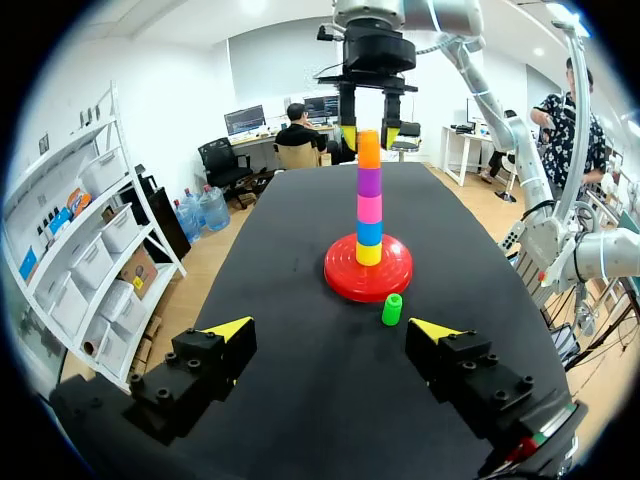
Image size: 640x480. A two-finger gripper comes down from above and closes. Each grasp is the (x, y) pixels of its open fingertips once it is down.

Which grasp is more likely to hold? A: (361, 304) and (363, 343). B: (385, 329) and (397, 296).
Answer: B

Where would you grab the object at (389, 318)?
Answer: [[376, 309], [405, 315]]

